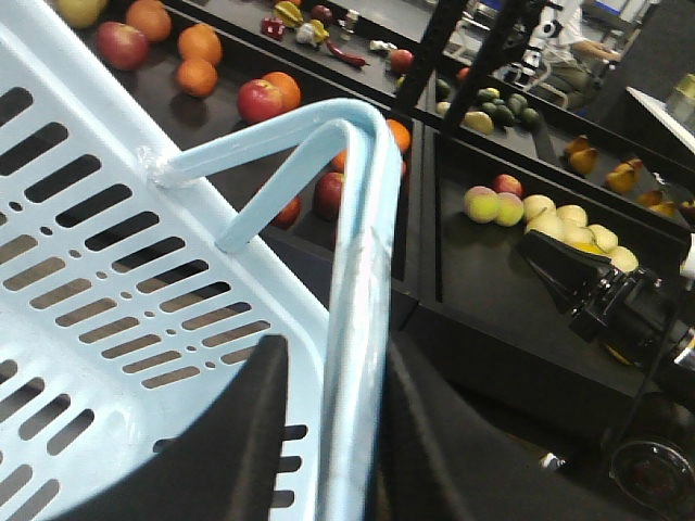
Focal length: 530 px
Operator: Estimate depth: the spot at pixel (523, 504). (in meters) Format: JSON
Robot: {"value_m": 0.070}
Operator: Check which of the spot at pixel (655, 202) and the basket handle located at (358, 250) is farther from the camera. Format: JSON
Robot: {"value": "spot at pixel (655, 202)"}
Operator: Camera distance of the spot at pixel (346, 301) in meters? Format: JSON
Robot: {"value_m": 0.115}
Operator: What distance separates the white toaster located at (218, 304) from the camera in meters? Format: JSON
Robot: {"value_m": null}
